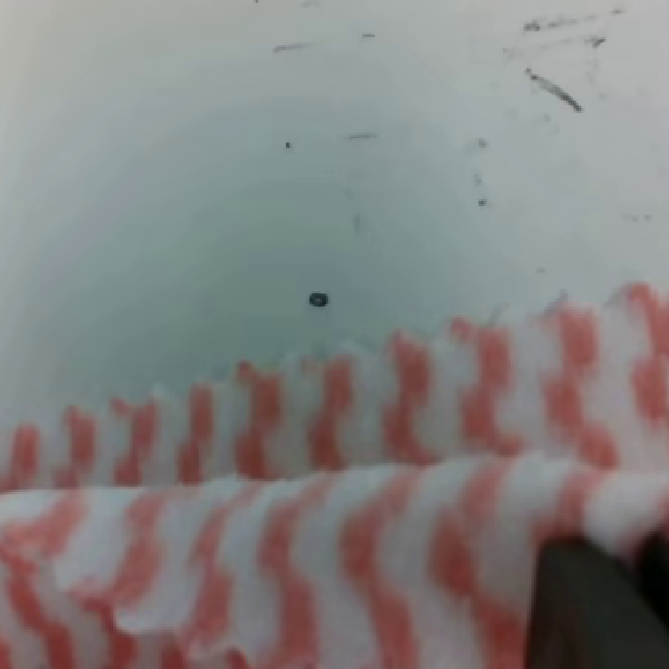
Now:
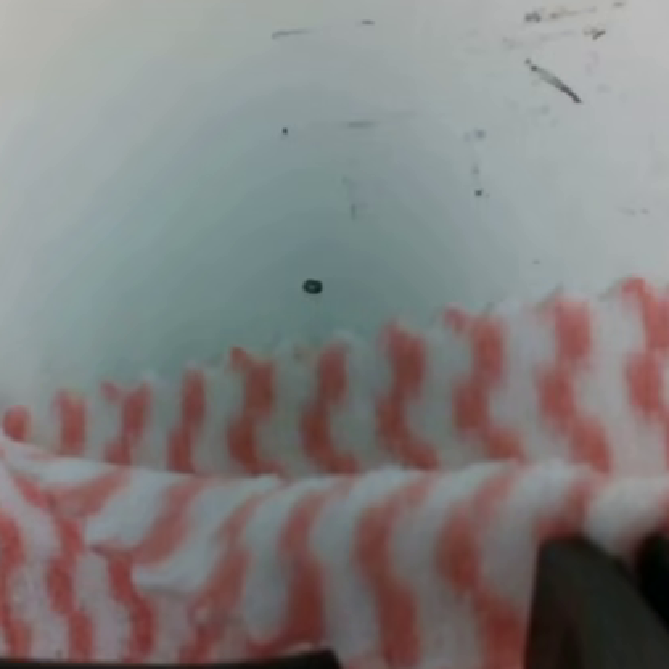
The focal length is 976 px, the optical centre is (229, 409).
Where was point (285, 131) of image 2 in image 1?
[288, 145]
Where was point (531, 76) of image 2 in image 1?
[531, 85]
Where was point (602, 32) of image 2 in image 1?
[602, 40]
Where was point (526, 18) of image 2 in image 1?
[525, 27]
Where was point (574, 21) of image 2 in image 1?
[574, 30]
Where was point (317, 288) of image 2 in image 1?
[323, 301]
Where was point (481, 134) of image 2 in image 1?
[483, 143]
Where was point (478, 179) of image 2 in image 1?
[481, 189]
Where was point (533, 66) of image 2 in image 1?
[533, 75]
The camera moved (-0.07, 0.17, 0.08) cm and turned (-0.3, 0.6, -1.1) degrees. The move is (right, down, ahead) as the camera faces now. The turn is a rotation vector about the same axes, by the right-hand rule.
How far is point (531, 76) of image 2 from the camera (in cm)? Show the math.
Match in image 1: (531, 85)
Lens distortion: small
With the camera's turn undone = (531, 85) rotated by (0.3, -0.6, 1.1) degrees = (527, 86)
Disparity in y = 86 - 76 = 10 px
Pixels from centre = 86 - 409 = -323 px
Depth = (focal length * move down - pixels from centre * move ahead) / disparity = (976 * 0.17 - (-323) * 0.08) / 10 = (165.92 - (-25.84)) / 10 = 191.76 / 10 = 19.2 cm
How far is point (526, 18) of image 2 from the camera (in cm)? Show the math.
Match in image 1: (525, 27)
Lens distortion: small
With the camera's turn undone = (525, 27) rotated by (0.3, -0.6, 1.1) degrees = (522, 28)
Disparity in y = 28 - 18 = 10 px
Pixels from centre = 28 - 409 = -381 px
Depth = (focal length * move down - pixels from centre * move ahead) / disparity = (976 * 0.17 - (-381) * 0.08) / 10 = (165.92 - (-30.48)) / 10 = 196.4 / 10 = 19.6 cm
